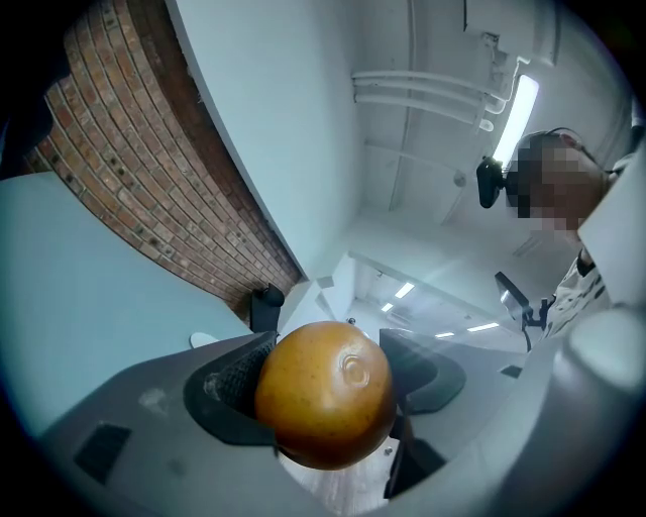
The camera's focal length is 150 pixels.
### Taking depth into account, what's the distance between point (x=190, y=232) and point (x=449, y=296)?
about 2.65 metres

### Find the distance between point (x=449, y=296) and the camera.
about 1.66 metres

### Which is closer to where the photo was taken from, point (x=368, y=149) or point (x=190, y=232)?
point (x=190, y=232)

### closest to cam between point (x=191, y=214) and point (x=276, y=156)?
point (x=191, y=214)

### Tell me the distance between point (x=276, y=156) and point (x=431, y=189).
about 2.12 metres

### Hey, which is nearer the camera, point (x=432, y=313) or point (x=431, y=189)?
point (x=431, y=189)

